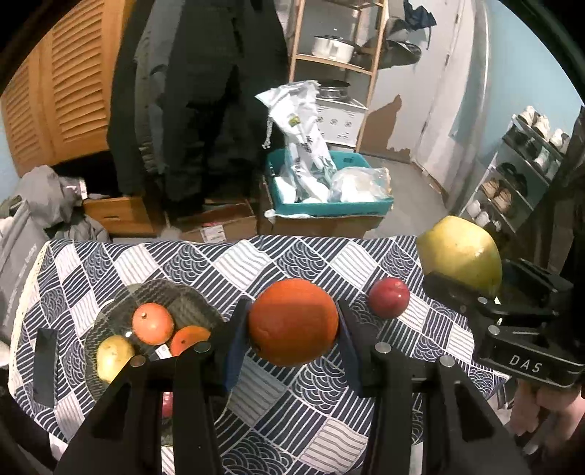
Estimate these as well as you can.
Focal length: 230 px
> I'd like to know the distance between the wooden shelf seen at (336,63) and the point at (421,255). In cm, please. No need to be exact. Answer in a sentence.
The distance from the wooden shelf seen at (336,63) to the point at (421,255) is 74 centimeters.
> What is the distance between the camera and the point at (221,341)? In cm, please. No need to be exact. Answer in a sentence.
The point at (221,341) lies at roughly 8 centimeters from the camera.
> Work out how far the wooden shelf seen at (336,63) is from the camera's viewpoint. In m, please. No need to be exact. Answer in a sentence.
The depth of the wooden shelf seen at (336,63) is 0.55 meters.
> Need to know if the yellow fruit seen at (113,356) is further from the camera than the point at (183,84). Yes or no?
No
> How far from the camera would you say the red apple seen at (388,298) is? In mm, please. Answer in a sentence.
The camera sees the red apple seen at (388,298) at a depth of 326 millimeters.
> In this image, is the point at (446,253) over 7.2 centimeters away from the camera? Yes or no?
Yes
